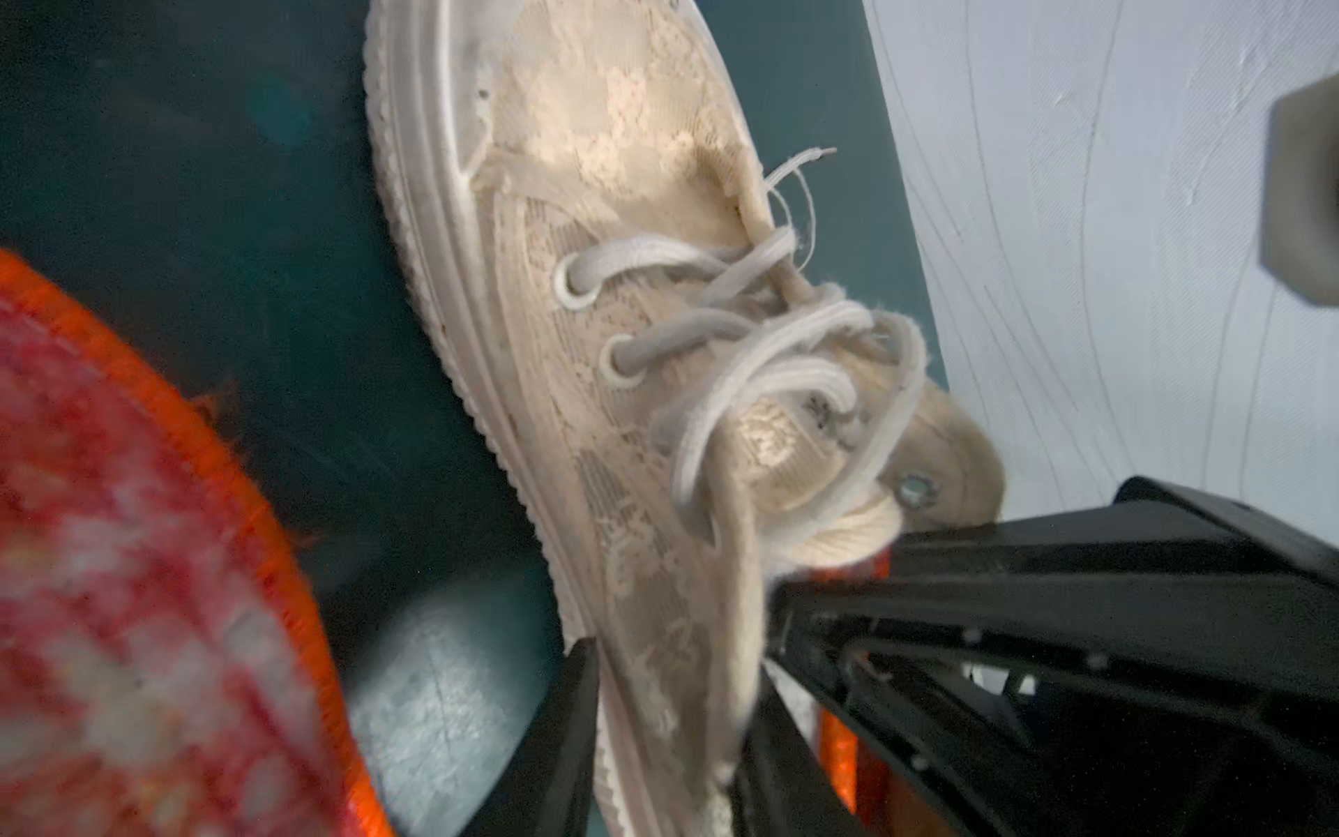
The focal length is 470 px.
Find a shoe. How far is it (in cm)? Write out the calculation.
Location: (644, 350)
Edge pixels: (487, 440), (857, 303)
Size in the image = √((857 − 487)² + (440 − 303)²) = 395 px
Real size ≈ 8.5 cm
Distance from the camera = focal length × real size / size in the image = 470 × 8.5 / 395 = 10.1 cm
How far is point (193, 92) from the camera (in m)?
0.092
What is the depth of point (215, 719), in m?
0.081
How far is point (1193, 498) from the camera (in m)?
0.102
